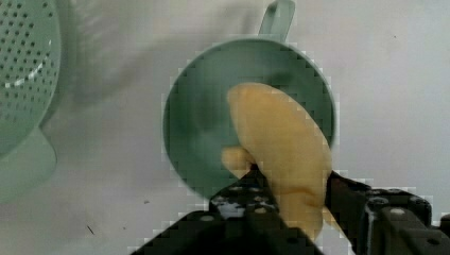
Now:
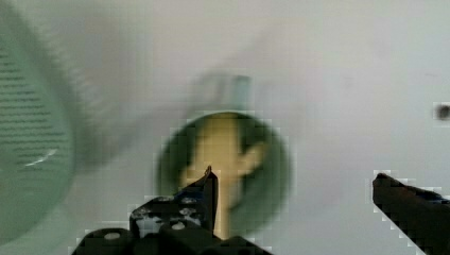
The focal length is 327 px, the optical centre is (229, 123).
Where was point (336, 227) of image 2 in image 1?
out of view
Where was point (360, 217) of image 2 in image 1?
out of view
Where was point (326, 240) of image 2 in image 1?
out of view
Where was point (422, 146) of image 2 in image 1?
hidden
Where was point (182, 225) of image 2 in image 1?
on the gripper
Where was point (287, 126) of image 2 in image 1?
hidden
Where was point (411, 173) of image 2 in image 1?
out of view
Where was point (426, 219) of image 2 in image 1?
on the gripper
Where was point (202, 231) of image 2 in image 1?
on the gripper
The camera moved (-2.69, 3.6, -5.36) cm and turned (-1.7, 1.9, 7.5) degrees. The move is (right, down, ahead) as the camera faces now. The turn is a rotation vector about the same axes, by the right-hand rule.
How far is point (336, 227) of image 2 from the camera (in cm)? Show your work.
Match in image 1: out of view, so can't triangulate
Depth ≈ 31.7 cm
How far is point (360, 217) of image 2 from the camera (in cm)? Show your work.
Match in image 1: out of view, so can't triangulate
Depth ≈ 31.8 cm
